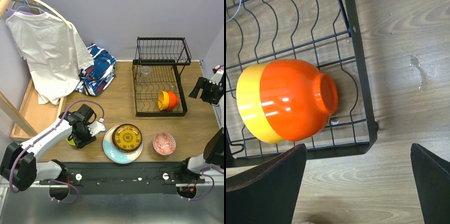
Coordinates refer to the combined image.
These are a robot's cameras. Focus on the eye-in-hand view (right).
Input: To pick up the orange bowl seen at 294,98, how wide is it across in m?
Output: roughly 0.094 meters
